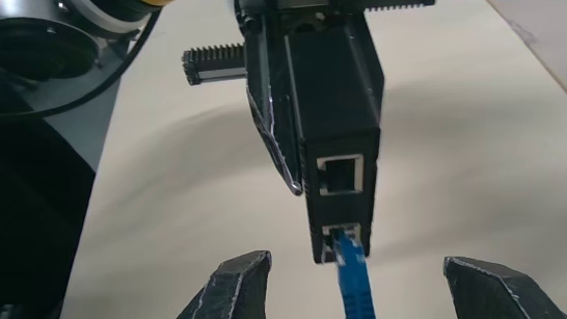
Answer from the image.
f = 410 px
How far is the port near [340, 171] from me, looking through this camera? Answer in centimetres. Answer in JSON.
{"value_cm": 10.8}
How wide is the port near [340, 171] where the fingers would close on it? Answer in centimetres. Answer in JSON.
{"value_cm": 1.2}
